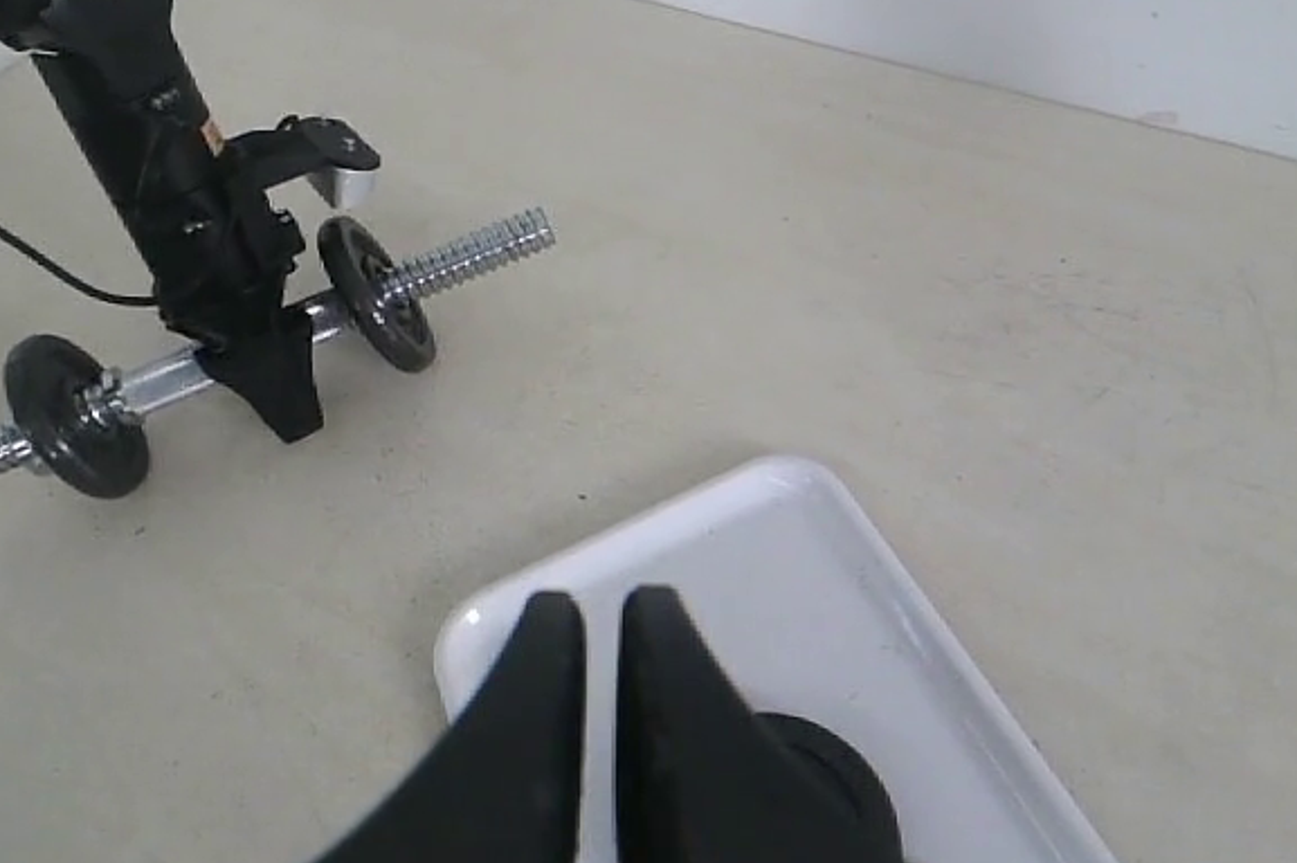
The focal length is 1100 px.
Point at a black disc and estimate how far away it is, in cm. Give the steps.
Pixel: (95, 459)
Opposite edges: (25, 342), (124, 495)
Size in the image = sqrt((124 - 25)^2 + (495 - 342)^2) = 182 px
True size: about 8.6 cm
Depth = focal length * true size / size in the image = 1100 * 8.6 / 182 = 52.0 cm
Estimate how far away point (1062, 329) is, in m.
0.542
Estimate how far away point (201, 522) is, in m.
0.574
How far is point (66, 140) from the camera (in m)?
0.852
